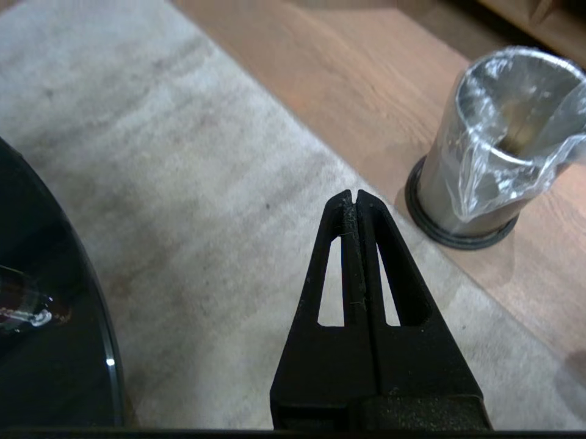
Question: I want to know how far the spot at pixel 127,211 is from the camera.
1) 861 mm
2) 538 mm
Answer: 1

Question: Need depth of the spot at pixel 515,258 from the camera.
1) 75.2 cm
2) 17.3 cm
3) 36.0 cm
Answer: 1

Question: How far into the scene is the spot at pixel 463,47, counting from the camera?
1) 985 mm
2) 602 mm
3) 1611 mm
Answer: 1

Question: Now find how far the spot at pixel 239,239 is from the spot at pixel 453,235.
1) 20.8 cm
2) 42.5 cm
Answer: 2

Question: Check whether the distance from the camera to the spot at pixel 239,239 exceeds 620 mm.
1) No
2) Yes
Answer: 2

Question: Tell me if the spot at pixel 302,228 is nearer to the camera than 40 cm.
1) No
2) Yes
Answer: 1

